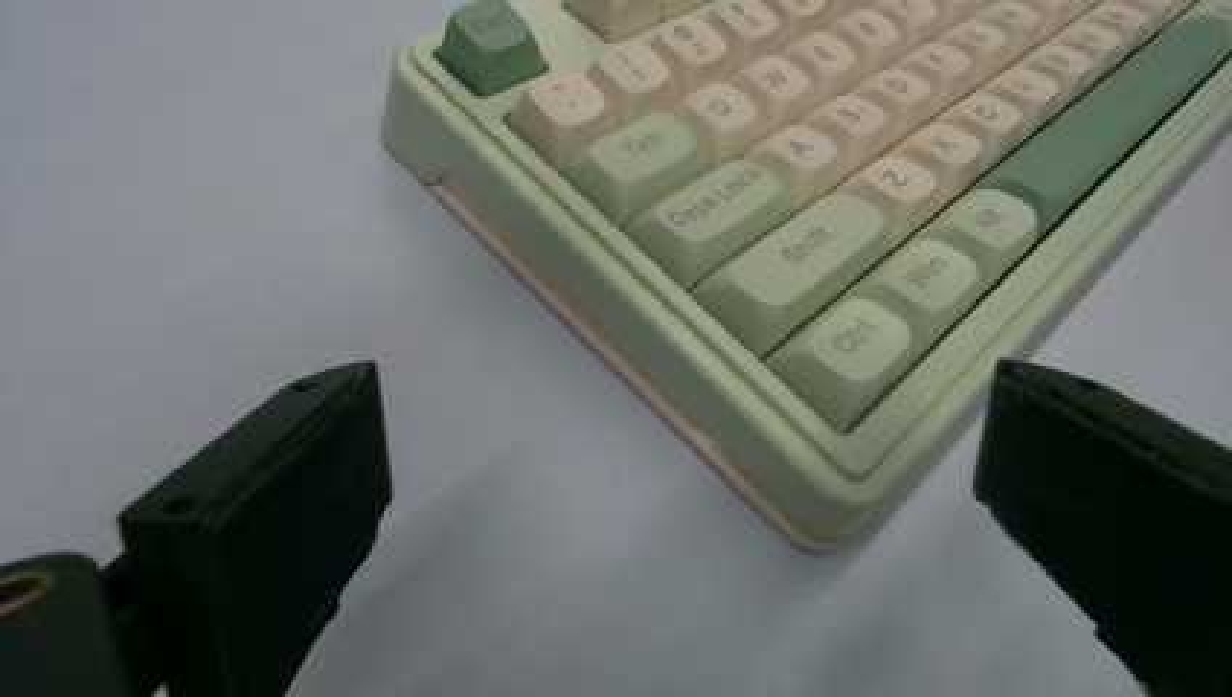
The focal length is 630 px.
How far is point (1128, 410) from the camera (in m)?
0.07
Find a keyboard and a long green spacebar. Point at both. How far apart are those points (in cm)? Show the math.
Keyboard: at (806, 190), depth ≈ 12.9 cm
Long green spacebar: at (1062, 161), depth ≈ 14.1 cm
Gap across the image ≈ 6.3 cm
Depth gap = 14.1 − 12.9 = 1.2 cm
Total distance = √(gap across the image² + depth gap²) = √(6.3² + 1.2²) = 6.4 cm
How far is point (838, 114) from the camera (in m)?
0.14
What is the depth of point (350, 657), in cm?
10.1
